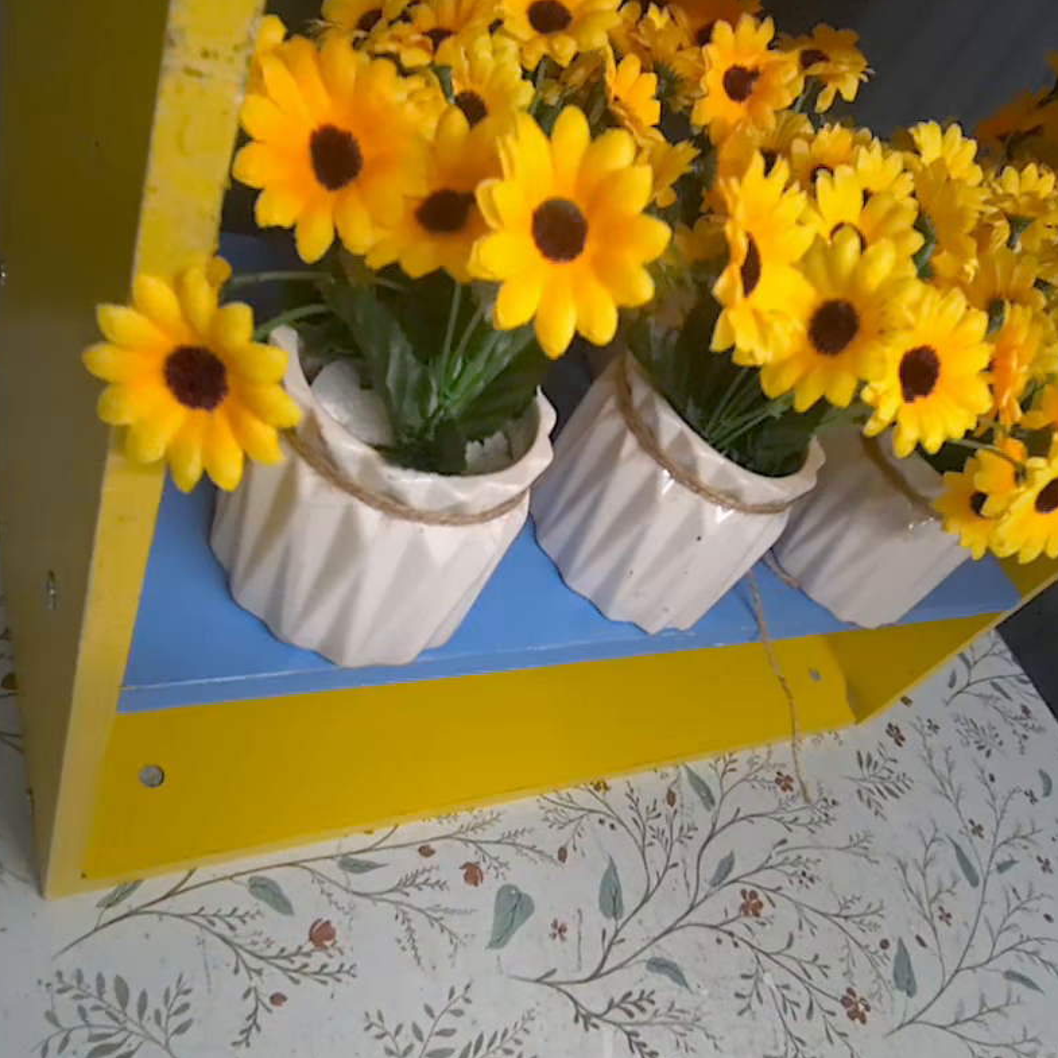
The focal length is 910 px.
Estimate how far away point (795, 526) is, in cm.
42.1
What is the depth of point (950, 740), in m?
0.67
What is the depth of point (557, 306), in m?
0.16
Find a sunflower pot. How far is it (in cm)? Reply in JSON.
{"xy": [659, 523], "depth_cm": 32.3}
